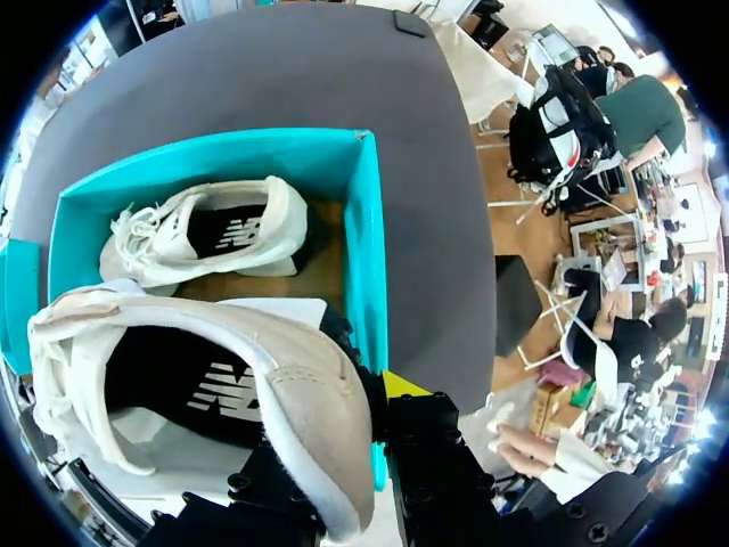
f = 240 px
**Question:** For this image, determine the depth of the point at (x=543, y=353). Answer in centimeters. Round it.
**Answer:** 133 cm.

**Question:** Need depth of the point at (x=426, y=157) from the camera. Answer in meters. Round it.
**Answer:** 0.32 m.

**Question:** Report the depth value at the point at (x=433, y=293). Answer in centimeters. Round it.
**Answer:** 32 cm.

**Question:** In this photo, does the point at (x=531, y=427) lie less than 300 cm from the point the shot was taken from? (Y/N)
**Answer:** Y.

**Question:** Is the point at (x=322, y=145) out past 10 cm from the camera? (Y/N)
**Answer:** Y.

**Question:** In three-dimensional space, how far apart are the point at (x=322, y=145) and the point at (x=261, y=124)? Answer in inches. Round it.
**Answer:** 8 in.

